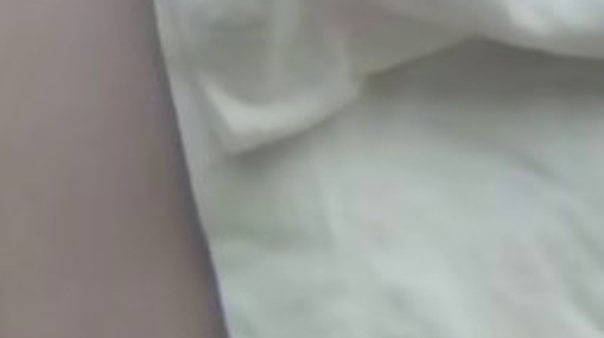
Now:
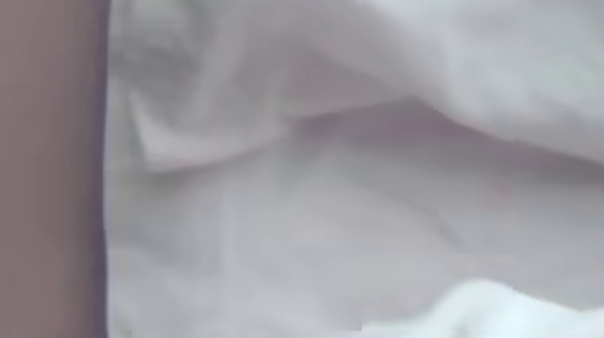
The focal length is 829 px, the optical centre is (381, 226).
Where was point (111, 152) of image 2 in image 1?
[192, 151]
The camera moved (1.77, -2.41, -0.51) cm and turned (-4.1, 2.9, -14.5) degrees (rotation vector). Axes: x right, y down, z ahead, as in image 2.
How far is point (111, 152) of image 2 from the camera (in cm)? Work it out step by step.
In image 1: (192, 151)
Lens distortion: too large to triangulate
Estimated depth ≈ 18.8 cm
